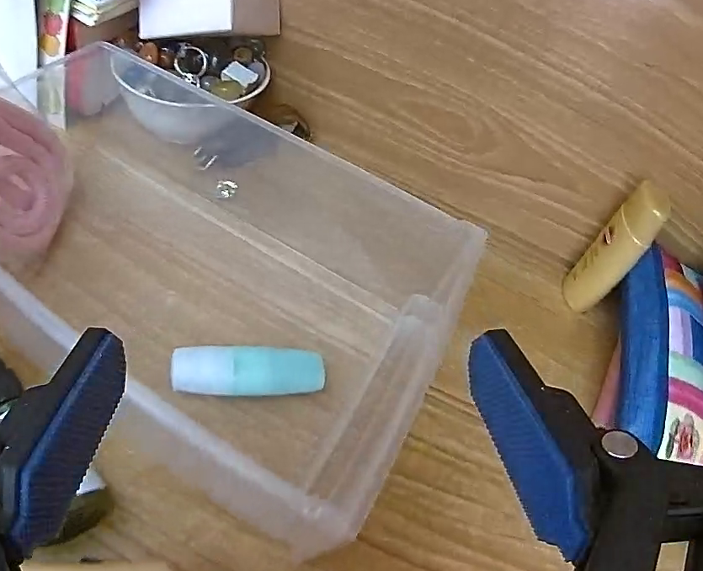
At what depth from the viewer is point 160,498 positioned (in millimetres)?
203

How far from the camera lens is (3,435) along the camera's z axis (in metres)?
0.069

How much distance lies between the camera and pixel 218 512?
0.208 meters

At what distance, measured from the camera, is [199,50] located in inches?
11.69

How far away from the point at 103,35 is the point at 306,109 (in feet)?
0.525

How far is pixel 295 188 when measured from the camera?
0.916 ft

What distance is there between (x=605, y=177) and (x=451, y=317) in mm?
200

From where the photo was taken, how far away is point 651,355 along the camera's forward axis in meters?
0.264

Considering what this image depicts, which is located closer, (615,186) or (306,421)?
(306,421)

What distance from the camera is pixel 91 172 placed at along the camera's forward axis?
0.300 meters

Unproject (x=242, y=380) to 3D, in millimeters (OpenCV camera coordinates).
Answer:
(-50, 45, 235)

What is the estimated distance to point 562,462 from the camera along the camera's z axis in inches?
2.95

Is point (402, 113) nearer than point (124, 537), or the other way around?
point (124, 537)

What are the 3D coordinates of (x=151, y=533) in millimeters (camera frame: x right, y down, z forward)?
(-80, 109, 192)

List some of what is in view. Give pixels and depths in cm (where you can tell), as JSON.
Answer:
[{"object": "teal tube", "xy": [248, 371], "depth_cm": 23.7}, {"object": "clear bin", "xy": [387, 250]}]

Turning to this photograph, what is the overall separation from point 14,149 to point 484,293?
0.293 meters

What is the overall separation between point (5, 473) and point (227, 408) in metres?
0.180

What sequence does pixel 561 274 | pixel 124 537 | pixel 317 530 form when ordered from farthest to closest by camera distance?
1. pixel 561 274
2. pixel 124 537
3. pixel 317 530
